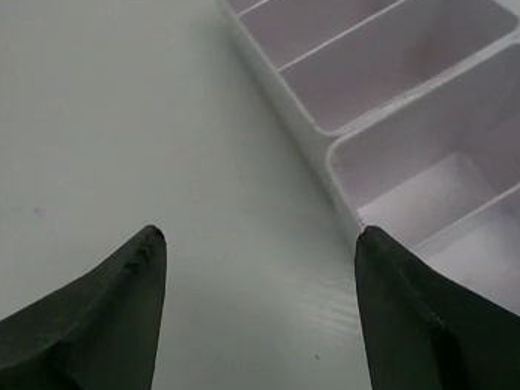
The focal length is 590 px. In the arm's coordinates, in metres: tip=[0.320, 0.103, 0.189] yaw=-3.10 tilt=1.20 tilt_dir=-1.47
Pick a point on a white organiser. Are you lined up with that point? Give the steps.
White organiser: pixel (428, 119)
Going straight down, the gripper lands at: (314, 311)
Error right in the picture ≈ 0.060 m
Error up in the picture ≈ 0.072 m
Picture right, in the arm's axes = (cos(yaw), sin(yaw)) = (cos(-3.10), sin(-3.10)) = (-0.999, -0.042)
Picture up, in the arm's axes = (-sin(yaw), cos(yaw)) = (0.042, -0.999)
Move = error right * picture right + error up * picture up = 0.060 * (-0.999, -0.042) + 0.072 * (0.042, -0.999) = (-0.057, -0.074) m
New position = tip + move = (0.320, 0.103) + (-0.057, -0.074) = (0.263, 0.029) m
Length of the move = sqrt((-0.057)^2 + (-0.074)^2) = 0.093 m
Lined up (within 0.02 m)? 0.093 >= 0.02, so no
